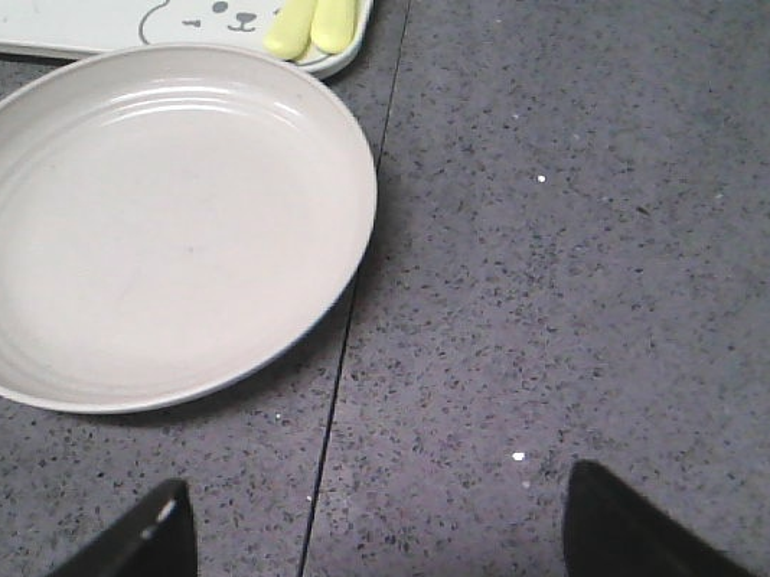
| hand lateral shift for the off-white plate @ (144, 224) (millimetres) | left 107 |
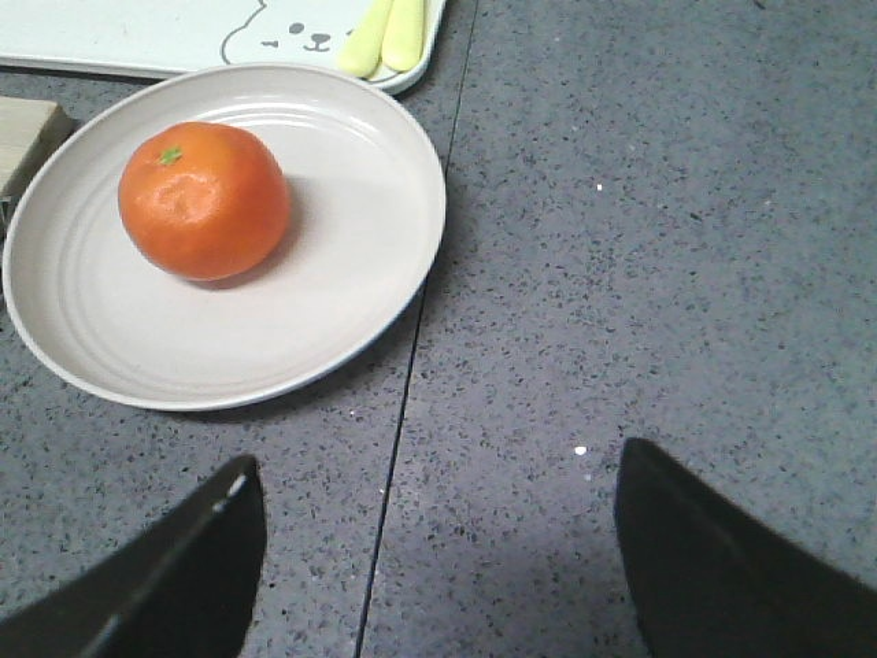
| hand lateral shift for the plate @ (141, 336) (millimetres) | left 133 |
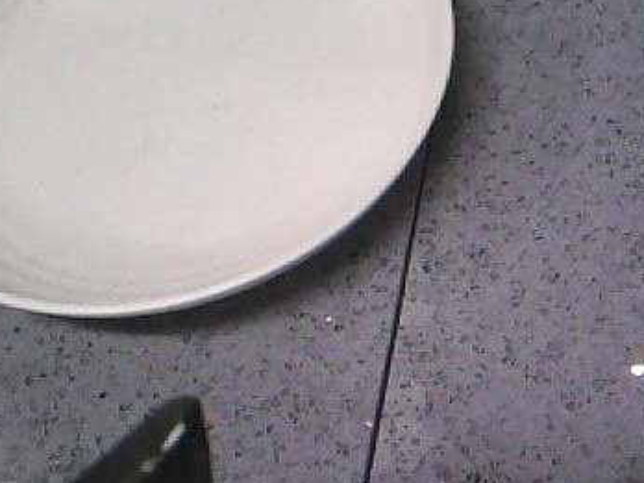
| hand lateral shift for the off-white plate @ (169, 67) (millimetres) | left 100 |
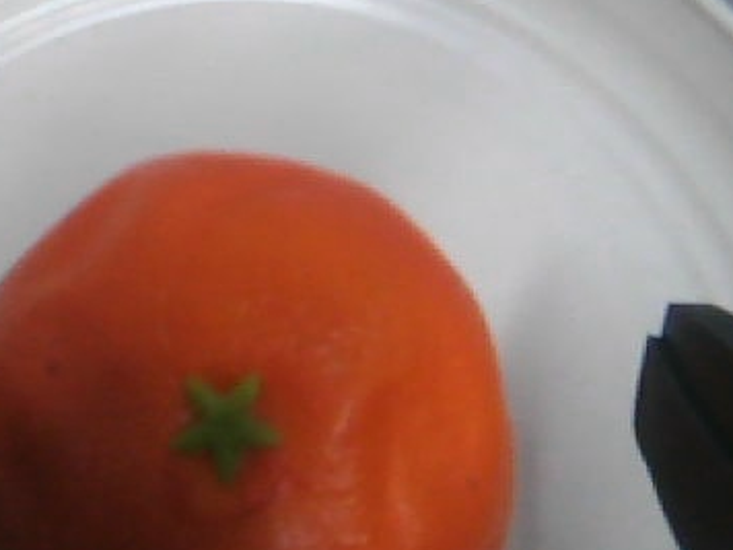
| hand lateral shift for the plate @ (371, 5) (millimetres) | right 20 |
